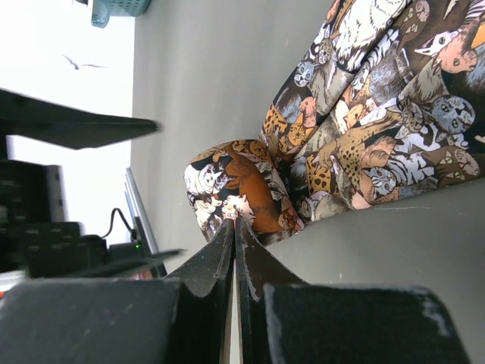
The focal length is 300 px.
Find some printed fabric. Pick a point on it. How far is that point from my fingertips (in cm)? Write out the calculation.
Where the fingertips would meet: pixel (235, 224), depth ≈ 14.9 cm
Printed fabric: pixel (373, 123), depth ≈ 11.9 cm
Ahead = object depth − fingertip depth = 11.9 − 14.9 = -3.0 cm
Right of the fingertips ≈ 5.6 cm
Down from the fingertips ≈ -4.5 cm
Straight-line distance = √(ahead² + right² + down²) = √((-3.0)² + 5.6² + (-4.5)²) = 7.8 cm
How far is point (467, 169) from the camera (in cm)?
8.9
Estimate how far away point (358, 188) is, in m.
0.128
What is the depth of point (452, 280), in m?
0.101
